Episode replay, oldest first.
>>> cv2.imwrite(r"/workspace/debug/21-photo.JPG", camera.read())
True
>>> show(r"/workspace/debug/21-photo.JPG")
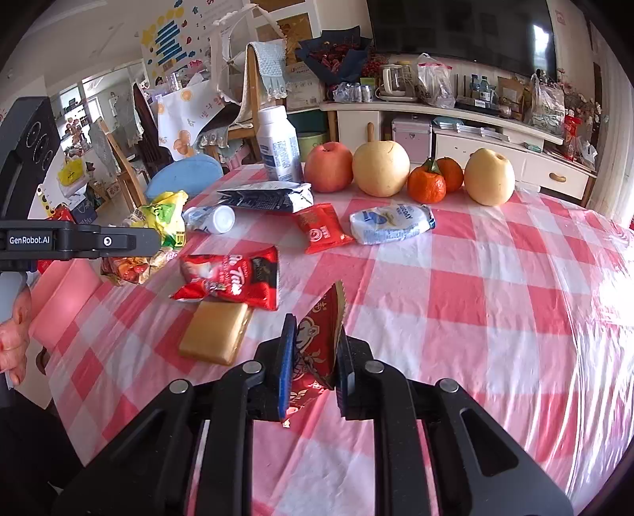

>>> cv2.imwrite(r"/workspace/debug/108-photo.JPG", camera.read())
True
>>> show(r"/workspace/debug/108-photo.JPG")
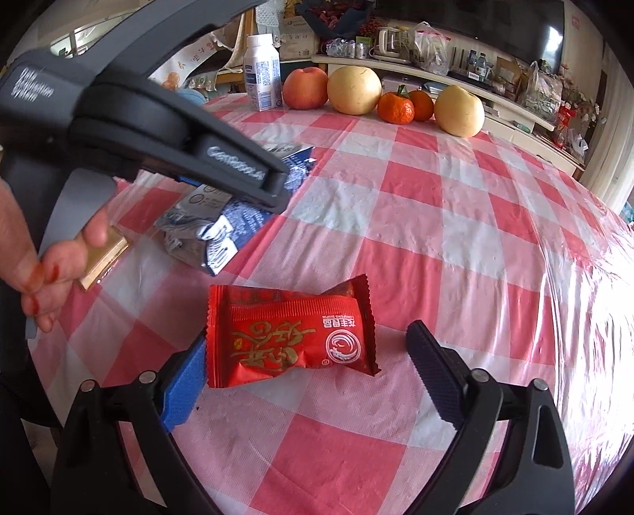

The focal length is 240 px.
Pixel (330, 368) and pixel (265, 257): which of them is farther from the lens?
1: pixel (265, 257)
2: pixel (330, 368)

1

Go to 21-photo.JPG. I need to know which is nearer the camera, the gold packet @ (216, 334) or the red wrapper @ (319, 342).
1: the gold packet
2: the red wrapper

2

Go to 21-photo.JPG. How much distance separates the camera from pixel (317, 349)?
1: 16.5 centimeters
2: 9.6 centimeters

2

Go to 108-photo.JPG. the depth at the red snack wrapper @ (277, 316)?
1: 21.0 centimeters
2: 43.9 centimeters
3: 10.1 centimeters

3

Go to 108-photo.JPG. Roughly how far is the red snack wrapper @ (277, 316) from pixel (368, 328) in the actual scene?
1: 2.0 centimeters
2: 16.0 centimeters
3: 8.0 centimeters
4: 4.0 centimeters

4

